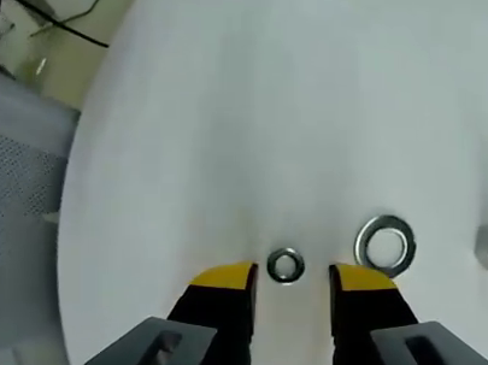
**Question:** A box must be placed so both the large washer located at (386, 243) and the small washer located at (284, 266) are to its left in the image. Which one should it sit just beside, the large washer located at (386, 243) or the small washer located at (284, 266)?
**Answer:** the large washer

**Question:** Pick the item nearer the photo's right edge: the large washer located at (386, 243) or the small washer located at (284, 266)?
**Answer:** the large washer

